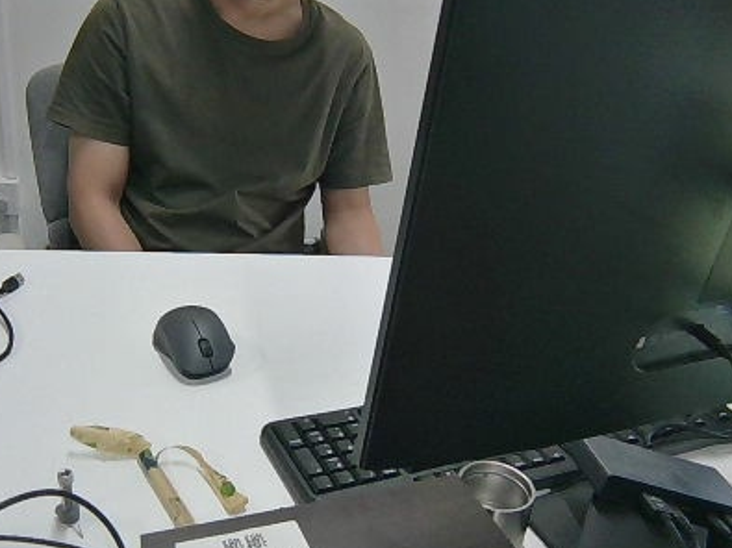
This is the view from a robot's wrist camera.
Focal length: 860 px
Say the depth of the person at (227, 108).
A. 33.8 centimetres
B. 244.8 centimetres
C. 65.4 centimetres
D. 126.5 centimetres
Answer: D
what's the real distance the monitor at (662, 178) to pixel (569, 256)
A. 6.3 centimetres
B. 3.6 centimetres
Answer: A
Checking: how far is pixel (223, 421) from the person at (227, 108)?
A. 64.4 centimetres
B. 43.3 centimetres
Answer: A
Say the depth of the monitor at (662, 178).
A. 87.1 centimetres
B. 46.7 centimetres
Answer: B
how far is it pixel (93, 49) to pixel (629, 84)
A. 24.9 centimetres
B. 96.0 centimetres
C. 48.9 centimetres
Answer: B
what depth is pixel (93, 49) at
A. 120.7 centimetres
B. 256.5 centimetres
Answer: A
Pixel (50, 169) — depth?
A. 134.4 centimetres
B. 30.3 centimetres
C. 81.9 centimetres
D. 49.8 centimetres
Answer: A
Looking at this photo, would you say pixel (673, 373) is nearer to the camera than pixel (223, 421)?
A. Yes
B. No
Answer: A
